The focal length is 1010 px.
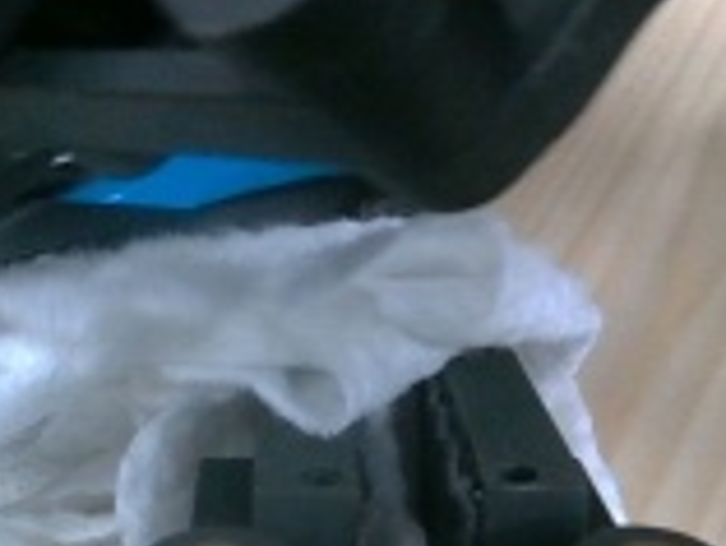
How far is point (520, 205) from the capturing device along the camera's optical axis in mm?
142

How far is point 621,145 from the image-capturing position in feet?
0.504

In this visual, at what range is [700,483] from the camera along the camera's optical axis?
127mm

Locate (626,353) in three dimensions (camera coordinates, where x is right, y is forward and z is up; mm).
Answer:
(34, 134, -11)

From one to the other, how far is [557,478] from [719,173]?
9.7cm

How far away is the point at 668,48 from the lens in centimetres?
16.8

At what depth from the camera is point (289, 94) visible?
4.5 cm

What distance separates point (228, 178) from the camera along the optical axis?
86 millimetres

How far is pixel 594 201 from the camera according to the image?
5.77 inches

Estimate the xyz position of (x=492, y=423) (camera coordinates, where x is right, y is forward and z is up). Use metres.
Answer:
(0.010, 0.079, -0.012)

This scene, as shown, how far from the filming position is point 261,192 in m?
0.088

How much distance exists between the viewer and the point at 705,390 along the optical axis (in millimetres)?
134

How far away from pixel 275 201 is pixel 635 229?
0.074m

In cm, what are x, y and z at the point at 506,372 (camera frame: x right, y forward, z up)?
(1.2, 8.6, -0.9)
